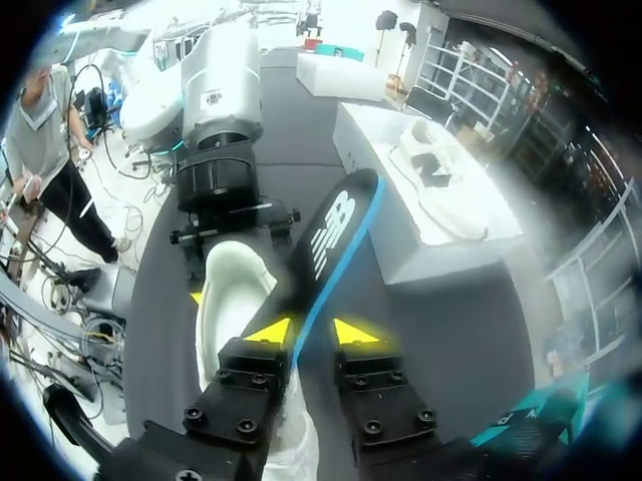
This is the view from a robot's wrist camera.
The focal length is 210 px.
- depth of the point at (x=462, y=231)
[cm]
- 30.8 centimeters.
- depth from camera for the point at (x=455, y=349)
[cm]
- 22.7 centimeters.
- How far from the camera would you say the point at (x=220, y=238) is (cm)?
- 21.3 centimeters.
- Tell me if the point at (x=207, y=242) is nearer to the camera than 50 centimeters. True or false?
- True.
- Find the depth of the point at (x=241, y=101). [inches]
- 6.8 inches.
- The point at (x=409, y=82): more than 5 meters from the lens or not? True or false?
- False.
